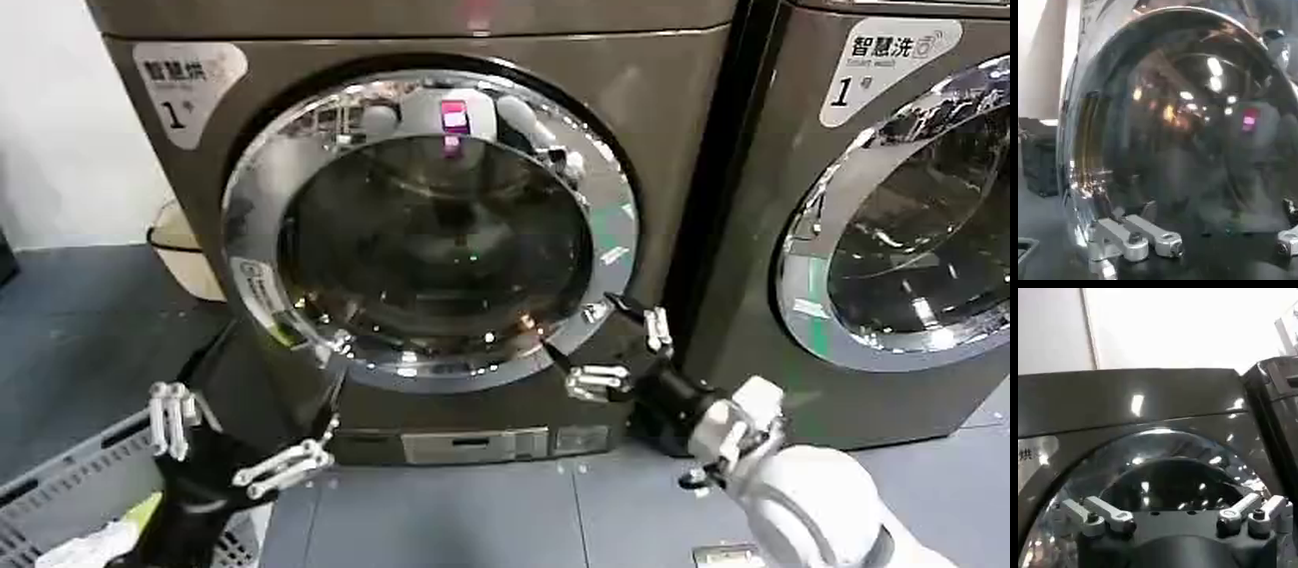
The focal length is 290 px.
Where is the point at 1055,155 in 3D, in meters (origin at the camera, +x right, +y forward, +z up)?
(-0.563, 1.725, -0.085)

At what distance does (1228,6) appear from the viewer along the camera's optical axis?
0.338m

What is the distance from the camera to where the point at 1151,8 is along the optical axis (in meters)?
0.411

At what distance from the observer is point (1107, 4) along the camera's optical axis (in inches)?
20.34

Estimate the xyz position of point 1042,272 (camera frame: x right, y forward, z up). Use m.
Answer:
(-0.388, 1.065, -0.454)

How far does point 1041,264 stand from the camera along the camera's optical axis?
44.17 inches

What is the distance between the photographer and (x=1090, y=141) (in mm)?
525

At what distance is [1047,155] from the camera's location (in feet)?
5.621

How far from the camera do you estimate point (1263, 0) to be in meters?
0.310

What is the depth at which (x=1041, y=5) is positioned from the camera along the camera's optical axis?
1.650m

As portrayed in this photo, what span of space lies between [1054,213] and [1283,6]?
151.9 centimetres

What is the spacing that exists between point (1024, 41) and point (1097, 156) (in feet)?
4.527

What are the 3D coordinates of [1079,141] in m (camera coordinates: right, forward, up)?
(-0.132, 0.524, -0.002)

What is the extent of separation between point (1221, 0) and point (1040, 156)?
5.084 feet

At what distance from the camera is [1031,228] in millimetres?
1389
